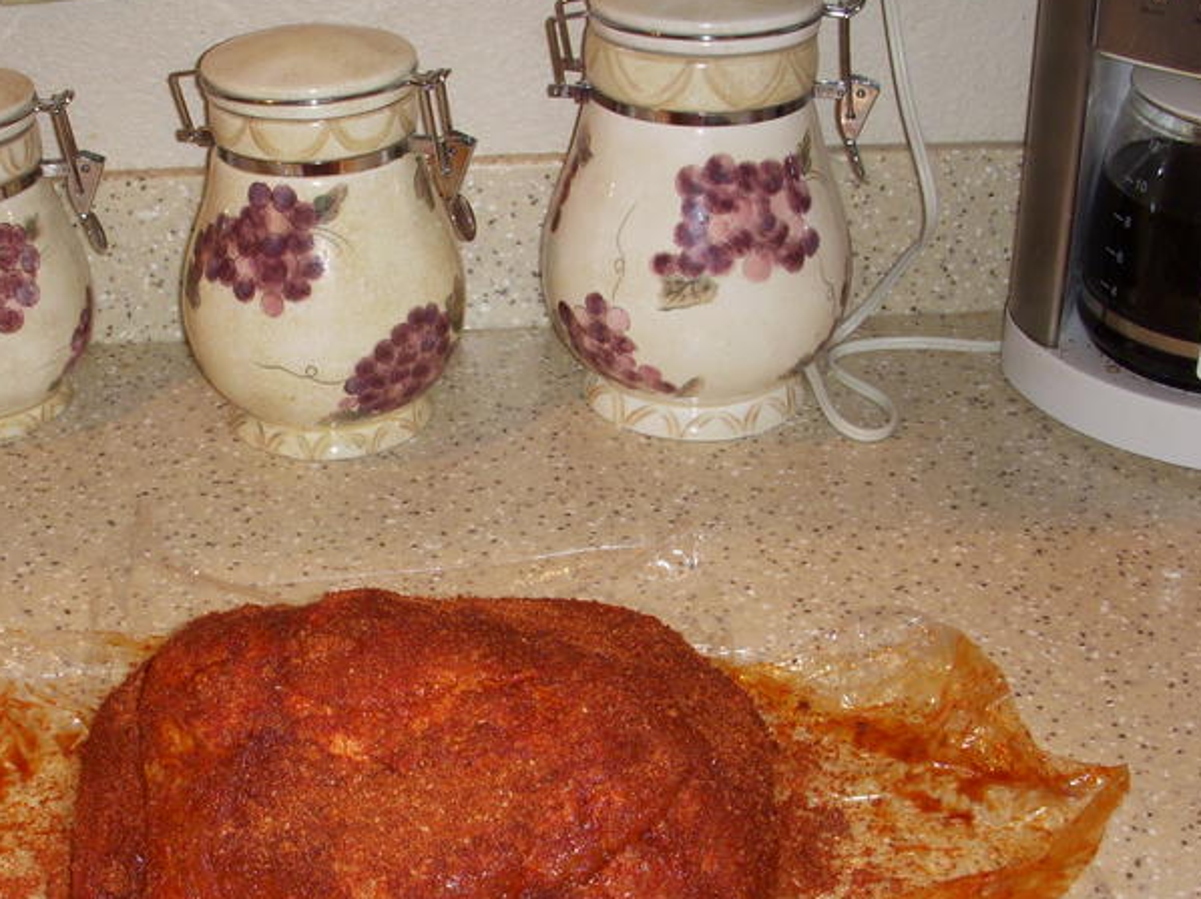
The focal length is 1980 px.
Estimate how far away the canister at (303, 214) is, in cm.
99.7
